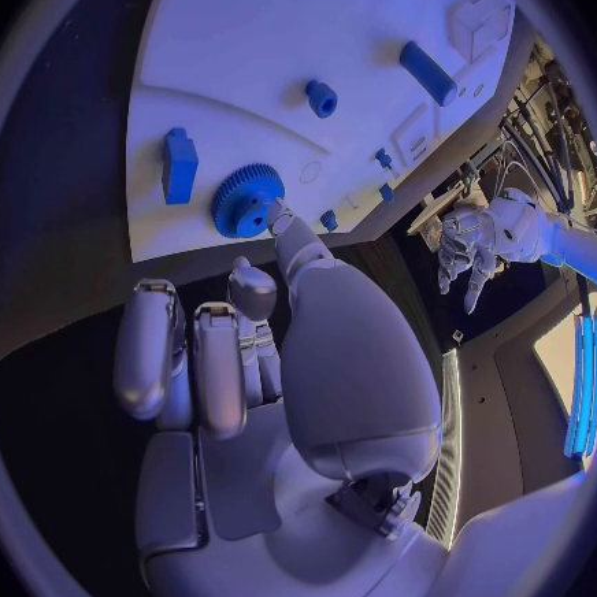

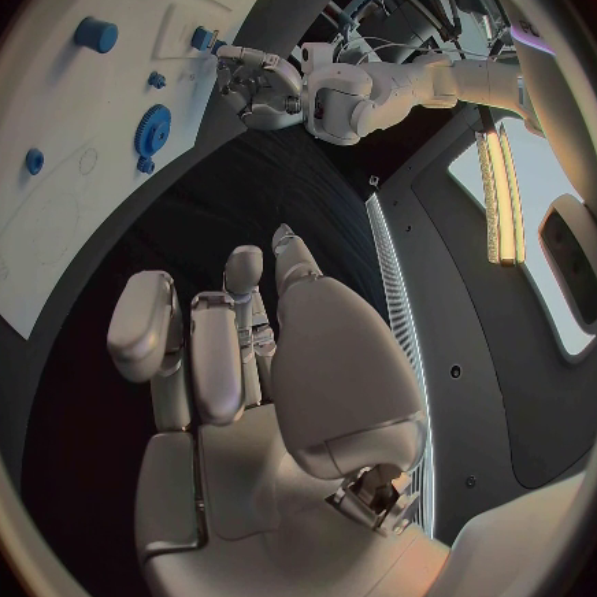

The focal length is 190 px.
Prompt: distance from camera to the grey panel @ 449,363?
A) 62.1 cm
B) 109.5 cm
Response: B

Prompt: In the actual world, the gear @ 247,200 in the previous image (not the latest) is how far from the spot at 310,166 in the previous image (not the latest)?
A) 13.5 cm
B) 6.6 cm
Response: B

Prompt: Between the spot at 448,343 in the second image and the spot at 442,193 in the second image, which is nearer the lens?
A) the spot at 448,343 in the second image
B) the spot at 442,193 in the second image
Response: A

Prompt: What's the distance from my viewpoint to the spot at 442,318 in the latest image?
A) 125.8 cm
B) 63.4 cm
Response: A

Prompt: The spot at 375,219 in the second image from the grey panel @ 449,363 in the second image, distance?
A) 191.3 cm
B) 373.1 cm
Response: A

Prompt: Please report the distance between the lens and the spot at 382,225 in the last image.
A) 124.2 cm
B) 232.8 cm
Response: B

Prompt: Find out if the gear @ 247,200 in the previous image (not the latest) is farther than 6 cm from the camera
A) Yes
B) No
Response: A

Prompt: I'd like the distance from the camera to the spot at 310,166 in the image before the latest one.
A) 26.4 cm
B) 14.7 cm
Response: B

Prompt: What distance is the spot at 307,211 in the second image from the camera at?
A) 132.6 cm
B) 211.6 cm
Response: A

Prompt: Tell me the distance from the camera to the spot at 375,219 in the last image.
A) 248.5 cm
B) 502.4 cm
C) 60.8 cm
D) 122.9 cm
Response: A

